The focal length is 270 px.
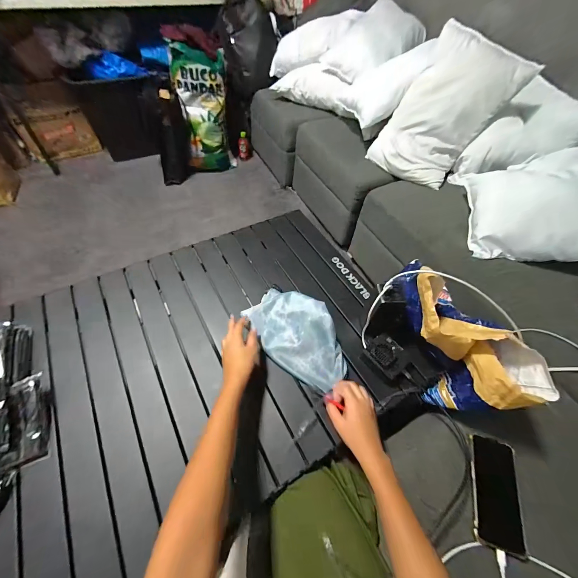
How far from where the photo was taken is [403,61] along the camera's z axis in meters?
1.14

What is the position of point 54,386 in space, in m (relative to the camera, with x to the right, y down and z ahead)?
(-0.449, 0.186, 0.515)

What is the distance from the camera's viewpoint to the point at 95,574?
0.38 meters

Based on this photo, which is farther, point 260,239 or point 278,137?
point 278,137

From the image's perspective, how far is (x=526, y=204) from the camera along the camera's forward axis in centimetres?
84.2

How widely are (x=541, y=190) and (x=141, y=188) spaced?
190.0 cm

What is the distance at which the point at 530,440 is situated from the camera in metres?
0.57

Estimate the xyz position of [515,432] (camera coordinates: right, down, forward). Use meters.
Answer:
(0.496, 0.315, 0.590)

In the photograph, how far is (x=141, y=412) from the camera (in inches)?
19.88

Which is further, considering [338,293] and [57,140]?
[57,140]

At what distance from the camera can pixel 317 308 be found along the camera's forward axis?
56.1 centimetres

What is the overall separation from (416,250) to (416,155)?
1.343 ft

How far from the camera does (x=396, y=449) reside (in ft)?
1.78

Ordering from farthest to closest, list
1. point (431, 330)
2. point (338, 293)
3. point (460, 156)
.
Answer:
point (460, 156)
point (338, 293)
point (431, 330)

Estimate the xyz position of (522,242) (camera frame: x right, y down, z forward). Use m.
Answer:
(0.748, -0.149, 0.865)

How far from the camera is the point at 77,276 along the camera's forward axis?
1.19 meters

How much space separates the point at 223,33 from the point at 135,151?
3.091ft

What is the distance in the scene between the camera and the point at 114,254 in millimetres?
1376

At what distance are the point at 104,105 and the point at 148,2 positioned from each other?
0.63 m

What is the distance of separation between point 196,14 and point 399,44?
3.289ft

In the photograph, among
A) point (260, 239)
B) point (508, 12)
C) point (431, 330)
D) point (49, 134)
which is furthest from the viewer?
point (49, 134)

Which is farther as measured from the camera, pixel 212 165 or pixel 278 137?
pixel 212 165

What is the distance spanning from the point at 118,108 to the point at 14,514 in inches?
78.84
